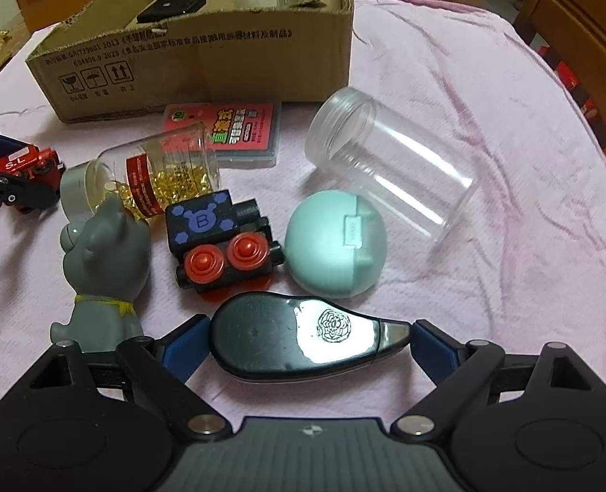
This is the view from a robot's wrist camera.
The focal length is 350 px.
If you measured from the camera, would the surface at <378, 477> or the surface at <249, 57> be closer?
The surface at <378, 477>.
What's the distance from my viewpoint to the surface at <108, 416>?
5.4 cm.
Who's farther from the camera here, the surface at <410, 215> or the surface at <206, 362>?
The surface at <410, 215>.
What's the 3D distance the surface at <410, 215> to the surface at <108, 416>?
18.1 cm.
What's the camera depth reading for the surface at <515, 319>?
16.4 cm.
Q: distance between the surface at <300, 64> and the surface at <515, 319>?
19.9 cm.
